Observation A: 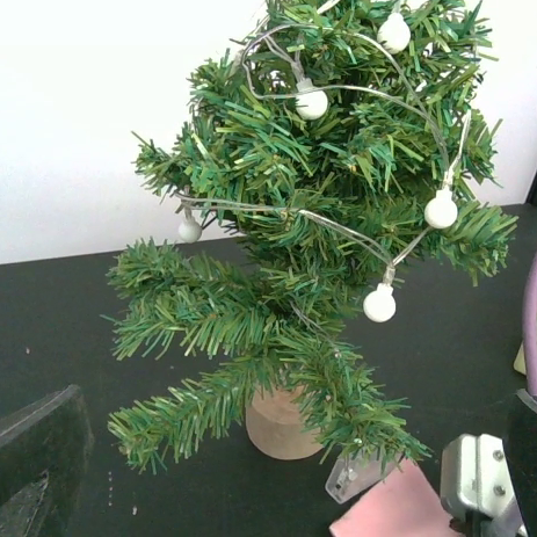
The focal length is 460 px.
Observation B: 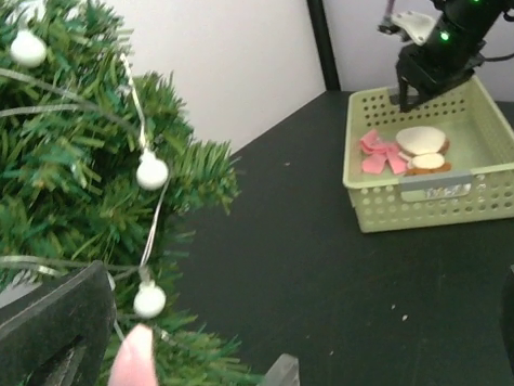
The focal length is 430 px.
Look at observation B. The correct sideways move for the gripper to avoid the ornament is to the right.
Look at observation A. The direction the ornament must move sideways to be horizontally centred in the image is left.
